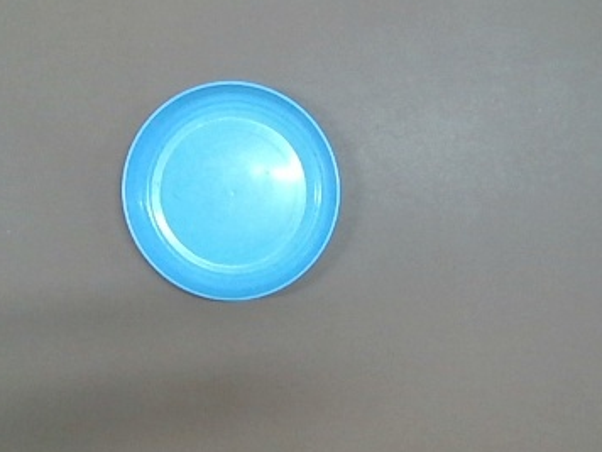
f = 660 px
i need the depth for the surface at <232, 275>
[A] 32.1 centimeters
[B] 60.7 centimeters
[B]
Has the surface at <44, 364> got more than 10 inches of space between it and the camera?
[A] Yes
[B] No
[A]
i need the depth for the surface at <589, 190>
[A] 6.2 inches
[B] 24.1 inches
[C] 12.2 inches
[B]
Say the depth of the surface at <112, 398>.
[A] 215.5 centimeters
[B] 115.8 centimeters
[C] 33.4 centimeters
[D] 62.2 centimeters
[D]
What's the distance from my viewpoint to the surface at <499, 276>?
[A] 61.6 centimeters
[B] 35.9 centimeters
[A]
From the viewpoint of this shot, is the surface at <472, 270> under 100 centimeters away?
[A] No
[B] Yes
[B]
